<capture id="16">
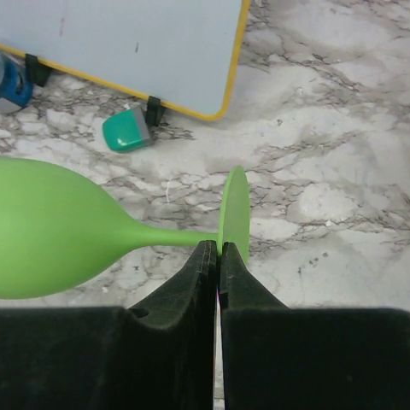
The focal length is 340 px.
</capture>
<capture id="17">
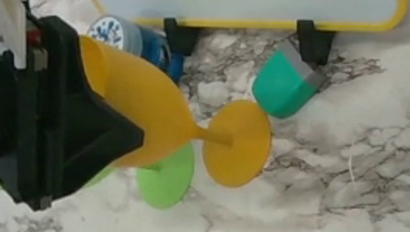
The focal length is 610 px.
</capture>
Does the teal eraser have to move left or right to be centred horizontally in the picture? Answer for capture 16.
right
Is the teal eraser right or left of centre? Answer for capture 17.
right
